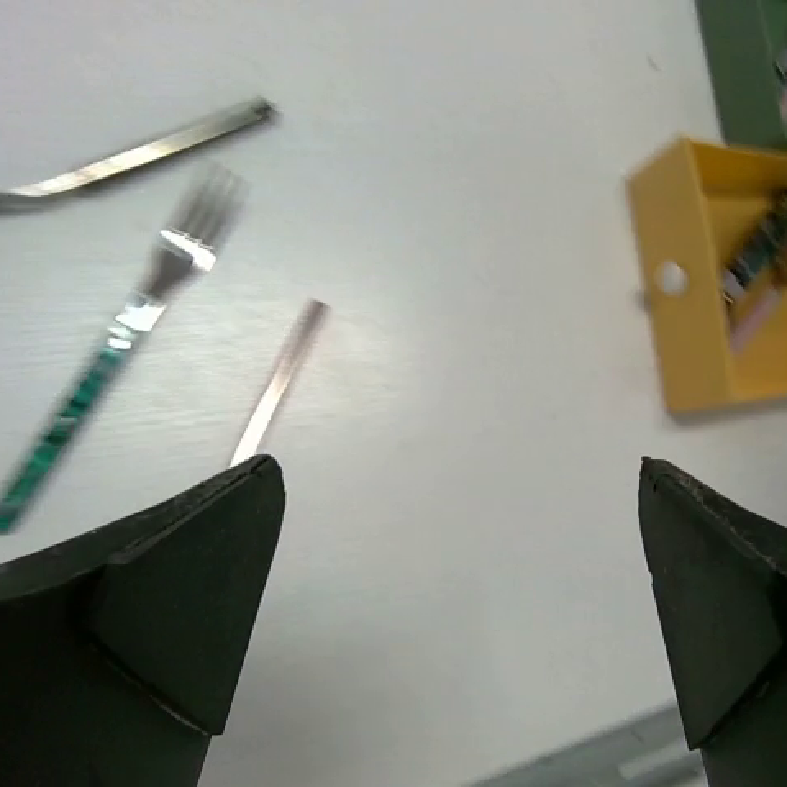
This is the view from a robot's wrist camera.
Question: the yellow tray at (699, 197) less than 80 cm from the end effector fingertips
Answer: yep

Question: How far must the fingertips go to be at the utensil at (186, 253), in centimetres? Just the number.
Answer: 27.6

